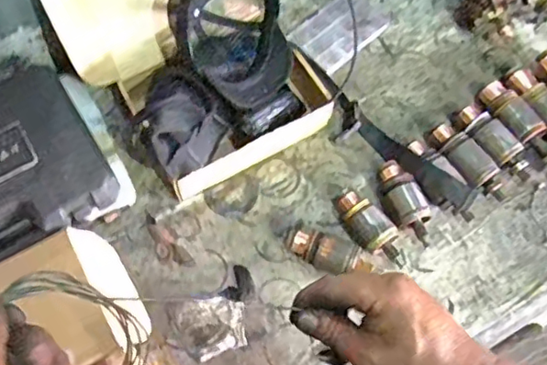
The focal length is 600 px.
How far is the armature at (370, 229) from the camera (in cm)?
87.3
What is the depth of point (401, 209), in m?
0.87
